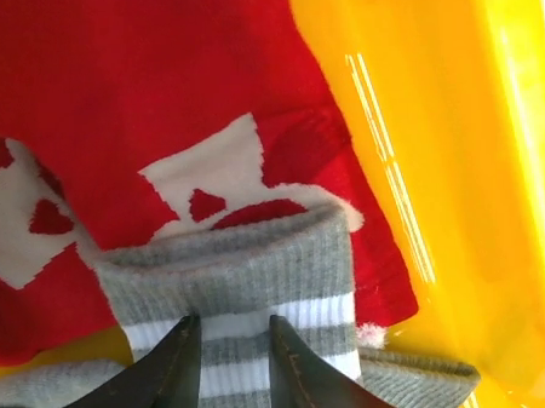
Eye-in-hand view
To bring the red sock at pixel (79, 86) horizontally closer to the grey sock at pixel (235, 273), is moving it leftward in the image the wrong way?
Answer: Yes
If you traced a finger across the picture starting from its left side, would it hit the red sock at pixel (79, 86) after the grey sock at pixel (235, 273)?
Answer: No
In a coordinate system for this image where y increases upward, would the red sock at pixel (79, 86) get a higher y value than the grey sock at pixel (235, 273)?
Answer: Yes
